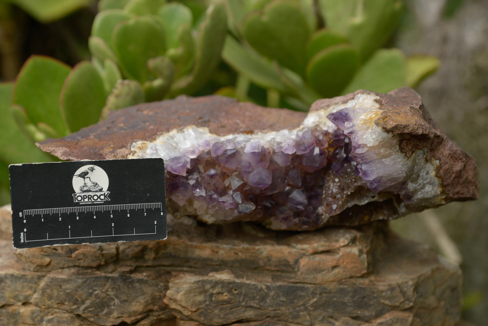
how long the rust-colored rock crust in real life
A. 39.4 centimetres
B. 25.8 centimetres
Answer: B
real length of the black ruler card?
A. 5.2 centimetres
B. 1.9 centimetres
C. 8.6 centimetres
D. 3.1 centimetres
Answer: C
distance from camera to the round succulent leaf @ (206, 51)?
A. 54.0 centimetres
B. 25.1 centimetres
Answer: A
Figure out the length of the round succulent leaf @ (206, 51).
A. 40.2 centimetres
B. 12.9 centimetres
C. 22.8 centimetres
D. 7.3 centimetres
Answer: D
